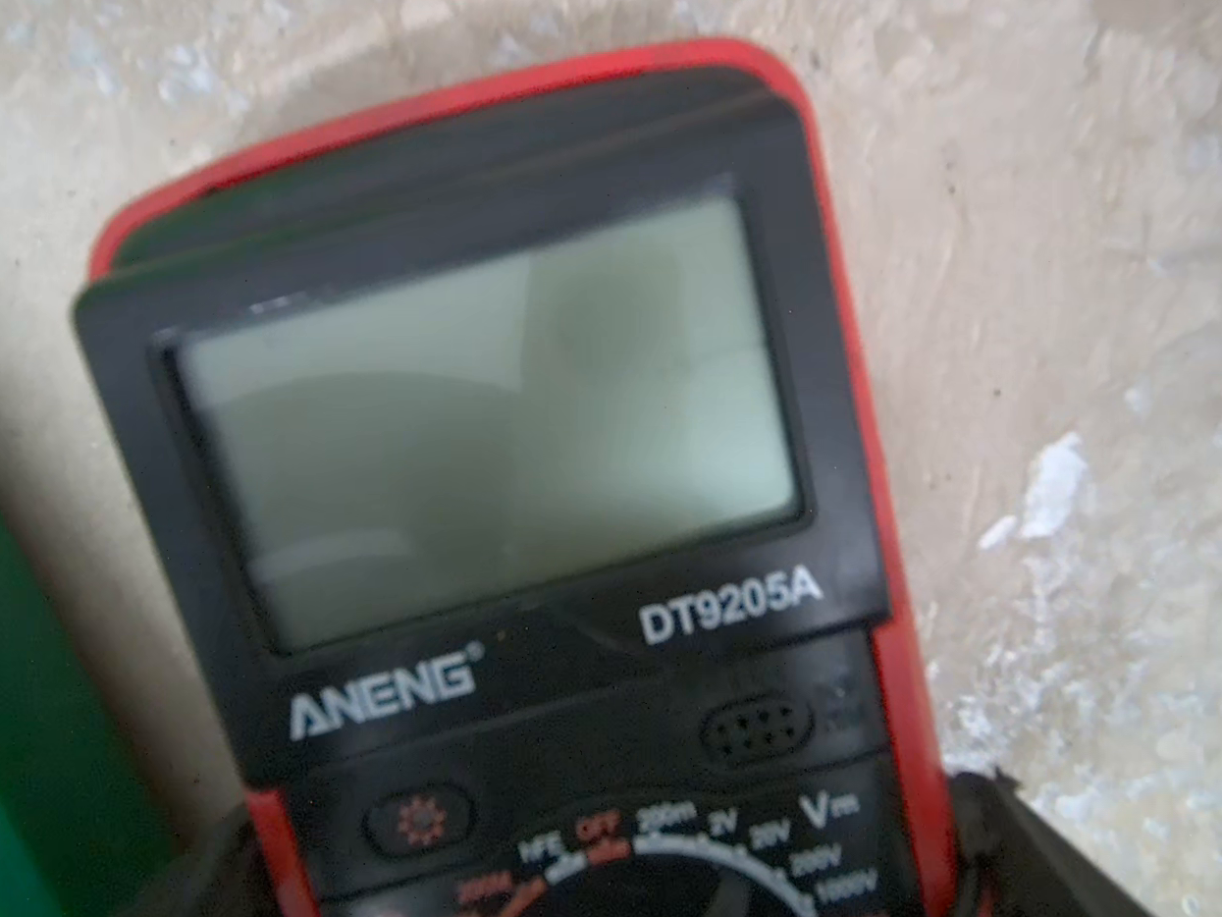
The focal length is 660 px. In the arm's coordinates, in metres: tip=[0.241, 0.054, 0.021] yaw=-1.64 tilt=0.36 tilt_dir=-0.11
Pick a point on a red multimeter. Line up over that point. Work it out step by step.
Red multimeter: at (394, 457)
Where the gripper would land: (632, 826)
Gap right in the picture ≈ -0.028 m
Gap up in the picture ≈ 0.052 m
Picture right, in the arm's axes = (cos(yaw), sin(yaw)) = (cos(-1.64), sin(-1.64)) = (-0.069, -0.998)
Picture up, in the arm's axes = (-sin(yaw), cos(yaw)) = (0.998, -0.069)
Move = gap right × picture right + gap up × picture up = -0.028 × (-0.069, -0.998) + 0.052 × (0.998, -0.069) = (0.054, 0.024) m
Target = tip + move = (0.241, 0.054) + (0.054, 0.024) = (0.295, 0.078) m
Length of the move = √(0.054² + 0.024²) = 0.059 m
Lined up to begin with (within 0.02 m)? 0.059 ≥ 0.02, so no
